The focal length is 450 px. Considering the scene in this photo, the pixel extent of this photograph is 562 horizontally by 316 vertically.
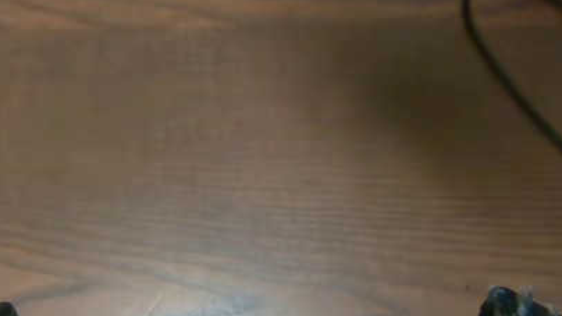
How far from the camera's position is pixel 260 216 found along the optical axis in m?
0.286

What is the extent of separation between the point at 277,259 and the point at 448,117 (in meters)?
0.136

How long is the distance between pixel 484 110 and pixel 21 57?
1.037 ft

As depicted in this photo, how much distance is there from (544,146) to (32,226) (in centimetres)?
33.1

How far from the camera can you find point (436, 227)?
0.908ft

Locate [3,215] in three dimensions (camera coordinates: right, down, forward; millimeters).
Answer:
(-196, 40, 300)

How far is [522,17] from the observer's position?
0.956 feet

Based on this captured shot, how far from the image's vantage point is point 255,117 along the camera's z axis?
0.295m

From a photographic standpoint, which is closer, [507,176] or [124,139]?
[507,176]

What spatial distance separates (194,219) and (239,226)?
0.031 m

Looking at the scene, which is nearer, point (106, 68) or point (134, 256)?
point (134, 256)

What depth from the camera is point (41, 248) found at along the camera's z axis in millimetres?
294

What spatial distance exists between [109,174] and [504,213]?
24.9 centimetres

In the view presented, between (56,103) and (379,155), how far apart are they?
22.3 centimetres

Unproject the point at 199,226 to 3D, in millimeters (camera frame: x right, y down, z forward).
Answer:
(-53, 44, 288)

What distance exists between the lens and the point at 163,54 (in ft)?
1.006

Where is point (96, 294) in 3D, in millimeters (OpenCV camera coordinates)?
(-123, 91, 286)

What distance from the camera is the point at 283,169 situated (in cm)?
28.9

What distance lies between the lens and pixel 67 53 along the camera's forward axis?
313 mm

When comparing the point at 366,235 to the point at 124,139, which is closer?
the point at 366,235

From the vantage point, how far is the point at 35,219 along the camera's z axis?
29.7 centimetres
